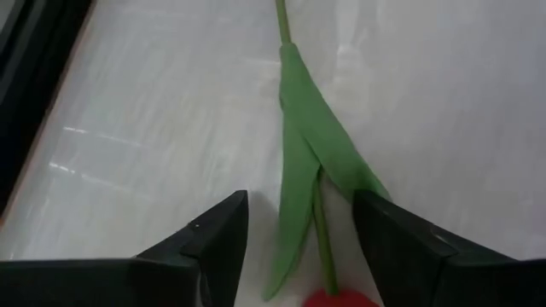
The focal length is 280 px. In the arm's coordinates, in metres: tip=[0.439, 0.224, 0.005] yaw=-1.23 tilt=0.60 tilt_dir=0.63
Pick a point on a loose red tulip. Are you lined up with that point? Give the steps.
Loose red tulip: pixel (322, 217)
Going straight down, the gripper lands at: (301, 204)
Error right in the picture: about 0.009 m
Error up in the picture: about -0.005 m
Picture right, in the arm's axes = (cos(yaw), sin(yaw)) = (cos(-1.23), sin(-1.23)) = (0.334, -0.942)
Picture up, in the arm's axes = (-sin(yaw), cos(yaw)) = (0.942, 0.334)
Move = error right * picture right + error up * picture up = 0.009 * (0.334, -0.942) + (-0.005) * (0.942, 0.334) = (-0.002, -0.010) m
Goal = tip + move = (0.439, 0.224) + (-0.002, -0.010) = (0.437, 0.214) m
Length of the move = sqrt((-0.002)^2 + (-0.010)^2) = 0.010 m
Lined up (within 0.02 m)? 0.010 < 0.02, so yes
